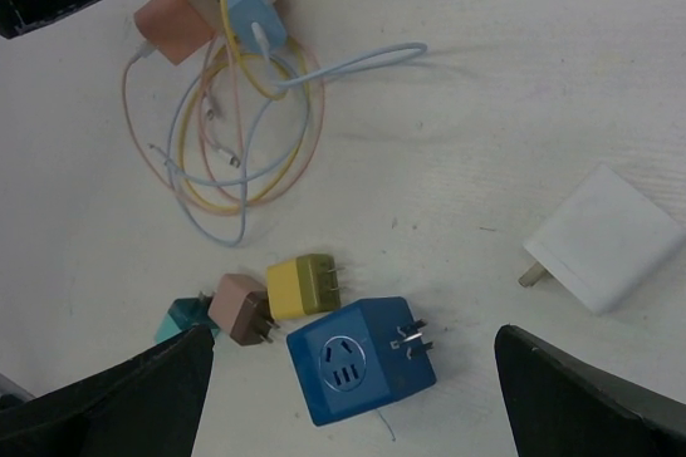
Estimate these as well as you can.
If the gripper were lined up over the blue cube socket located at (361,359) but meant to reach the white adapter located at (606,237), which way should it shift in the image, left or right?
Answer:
right
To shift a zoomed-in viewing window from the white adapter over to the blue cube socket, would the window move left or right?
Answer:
left
